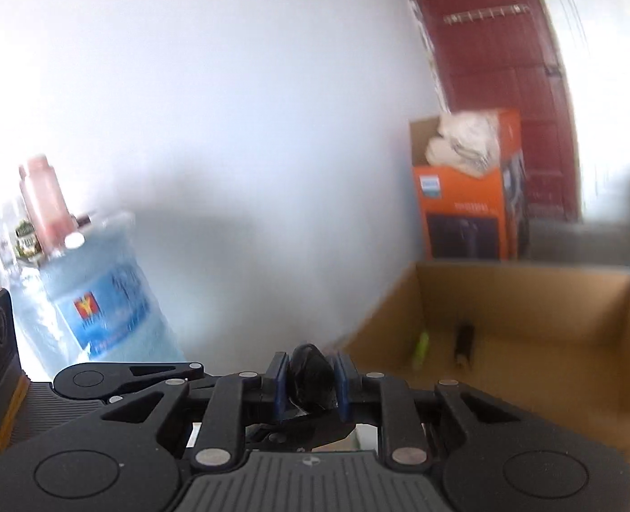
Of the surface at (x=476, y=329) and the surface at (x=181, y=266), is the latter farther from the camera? yes
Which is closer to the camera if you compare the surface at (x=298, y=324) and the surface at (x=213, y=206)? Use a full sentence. Between the surface at (x=298, y=324) and the surface at (x=213, y=206), the one that comes first in depth is the surface at (x=213, y=206).
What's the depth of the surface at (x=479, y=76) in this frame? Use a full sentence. Along the camera's viewing axis, the surface at (x=479, y=76) is 157.0 cm out.
